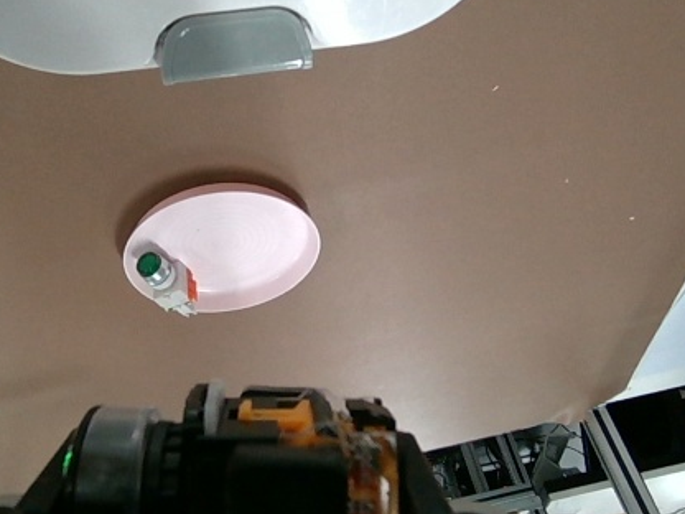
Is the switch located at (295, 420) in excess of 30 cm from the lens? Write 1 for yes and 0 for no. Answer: 0
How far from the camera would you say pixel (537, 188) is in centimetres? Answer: 63.8
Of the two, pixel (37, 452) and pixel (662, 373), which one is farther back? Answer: pixel (662, 373)
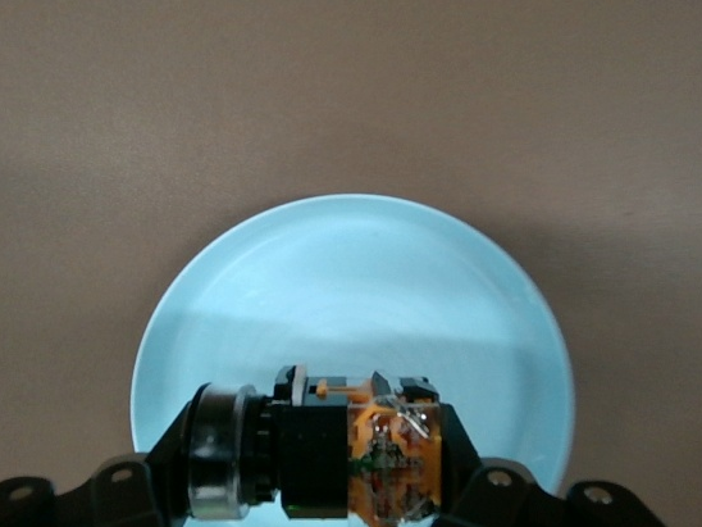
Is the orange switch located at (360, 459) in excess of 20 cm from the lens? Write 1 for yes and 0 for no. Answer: 0
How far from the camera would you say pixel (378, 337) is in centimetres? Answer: 21.6
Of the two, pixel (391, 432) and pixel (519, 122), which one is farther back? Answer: pixel (519, 122)
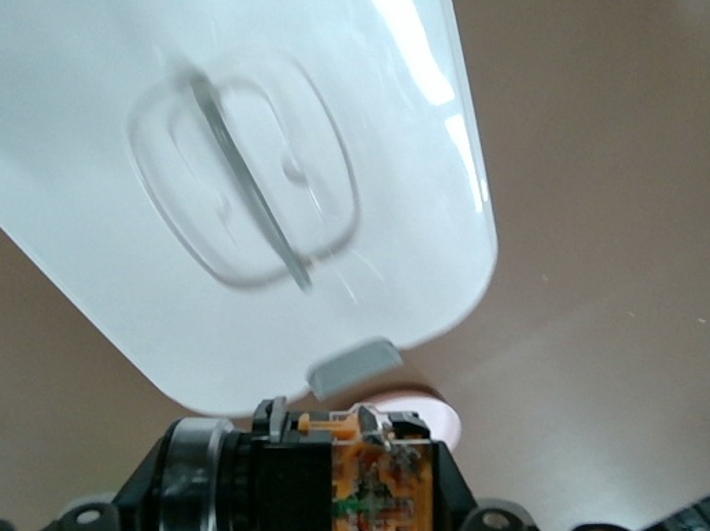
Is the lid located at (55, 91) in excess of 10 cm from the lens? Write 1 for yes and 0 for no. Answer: 1
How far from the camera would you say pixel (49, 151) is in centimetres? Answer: 23.2
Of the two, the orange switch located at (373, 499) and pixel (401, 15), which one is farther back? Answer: pixel (401, 15)
